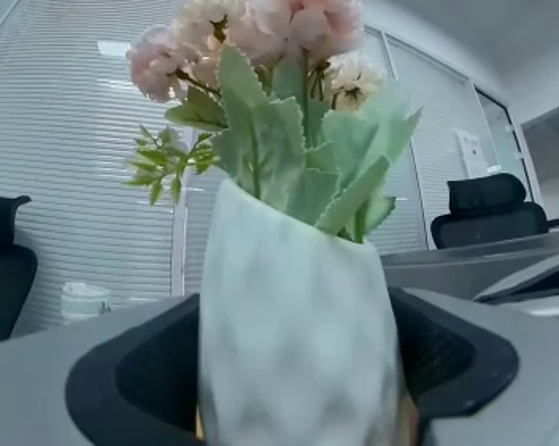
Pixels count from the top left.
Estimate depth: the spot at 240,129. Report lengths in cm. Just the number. 8.0
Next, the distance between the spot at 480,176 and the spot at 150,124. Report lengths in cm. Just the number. 188.9
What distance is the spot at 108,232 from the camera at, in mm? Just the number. 656
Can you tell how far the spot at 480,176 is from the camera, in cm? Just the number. 129.2
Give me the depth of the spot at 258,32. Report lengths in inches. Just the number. 3.0
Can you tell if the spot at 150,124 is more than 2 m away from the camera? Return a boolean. False
